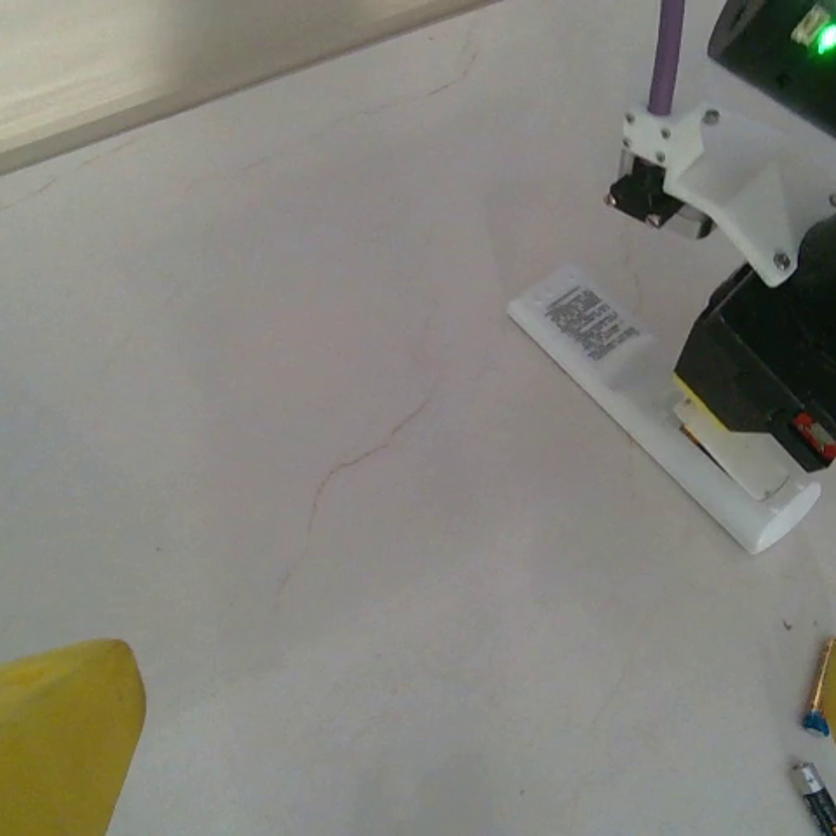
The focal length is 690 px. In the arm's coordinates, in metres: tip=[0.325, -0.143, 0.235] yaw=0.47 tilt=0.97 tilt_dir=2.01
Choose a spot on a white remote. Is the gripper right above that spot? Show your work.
White remote: pixel (610, 366)
Spot straight below the gripper: (466, 762)
Offset right in the picture ≈ 0.079 m
Offset up in the picture ≈ 0.193 m
Picture right, in the arm's axes = (cos(yaw), sin(yaw)) = (cos(0.47), sin(0.47)) = (0.892, 0.453)
Picture up, in the arm's axes = (-sin(yaw), cos(yaw)) = (-0.453, 0.892)
Move = offset right × picture right + offset up × picture up = 0.079 × (0.892, 0.453) + 0.193 × (-0.453, 0.892) = (-0.017, 0.208) m
Target = tip + move = (0.325, -0.143) + (-0.017, 0.208) = (0.308, 0.065) m
Length of the move = √((-0.017)² + 0.208²) = 0.209 m
Lined up (within 0.02 m)? 0.209 ≥ 0.02, so no
